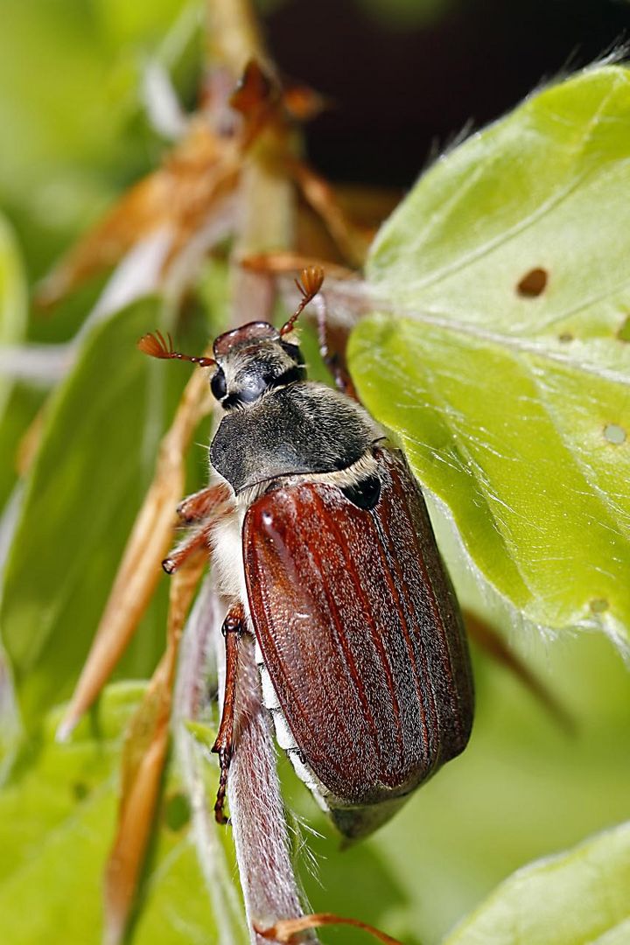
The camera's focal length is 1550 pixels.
The brown beetle near [328, 578] lies at a distance from the point at [60, 507] of about 2 cm.
When the point at [275, 301] and the point at [566, 484] are compared by distance to the camera, the closer is the point at [566, 484].
Along the optical axis, the point at [60, 507] is offset behind the point at [580, 549] by 2 cm.
The segment joining the point at [275, 301] and the point at [566, 484] has a length of 3 cm.
Relative to the camera, the brown beetle near [328, 578] sits at a depth of 8 cm.
